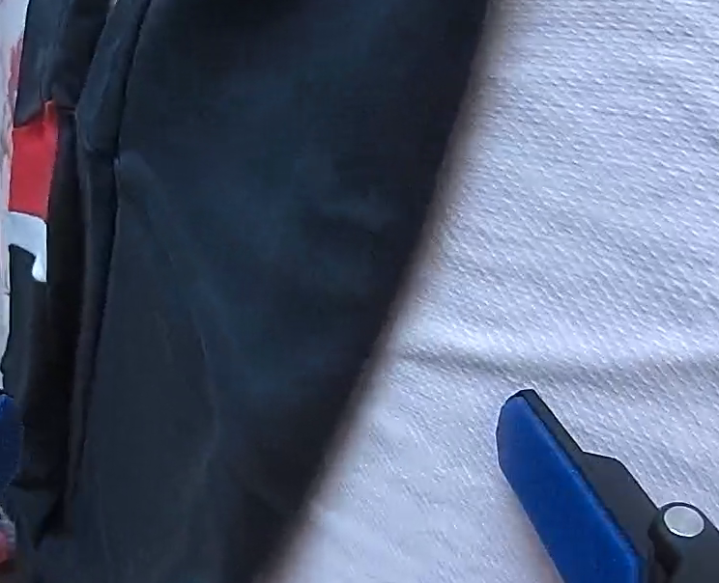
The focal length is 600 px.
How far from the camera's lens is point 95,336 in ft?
0.92

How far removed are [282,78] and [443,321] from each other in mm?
78

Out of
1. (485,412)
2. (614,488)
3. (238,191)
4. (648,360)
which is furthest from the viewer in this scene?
(238,191)

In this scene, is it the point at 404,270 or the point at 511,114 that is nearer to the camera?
the point at 511,114

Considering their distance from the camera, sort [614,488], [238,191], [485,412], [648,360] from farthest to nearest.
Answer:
[238,191] > [485,412] > [648,360] > [614,488]

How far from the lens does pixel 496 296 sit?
0.418 ft

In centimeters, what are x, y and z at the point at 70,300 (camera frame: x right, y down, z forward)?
(-15.5, 0.7, 29.5)

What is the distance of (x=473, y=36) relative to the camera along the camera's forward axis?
0.383 feet

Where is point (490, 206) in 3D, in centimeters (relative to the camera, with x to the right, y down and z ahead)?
(2.8, -1.8, 12.6)

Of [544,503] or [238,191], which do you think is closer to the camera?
[544,503]

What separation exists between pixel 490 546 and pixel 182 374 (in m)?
0.13

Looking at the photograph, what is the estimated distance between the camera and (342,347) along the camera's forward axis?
153mm

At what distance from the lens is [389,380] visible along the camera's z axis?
15.4cm

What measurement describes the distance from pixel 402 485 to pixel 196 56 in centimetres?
14.4

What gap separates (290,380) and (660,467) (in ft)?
0.33

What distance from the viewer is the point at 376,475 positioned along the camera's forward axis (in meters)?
0.16

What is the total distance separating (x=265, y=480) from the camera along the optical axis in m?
0.18

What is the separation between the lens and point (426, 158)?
13.0 centimetres

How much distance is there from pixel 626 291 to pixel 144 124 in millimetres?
175

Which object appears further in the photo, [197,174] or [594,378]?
[197,174]

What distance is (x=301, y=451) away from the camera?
0.17 meters

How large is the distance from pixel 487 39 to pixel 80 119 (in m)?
0.20

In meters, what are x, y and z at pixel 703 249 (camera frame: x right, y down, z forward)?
(0.061, -0.006, 0.093)
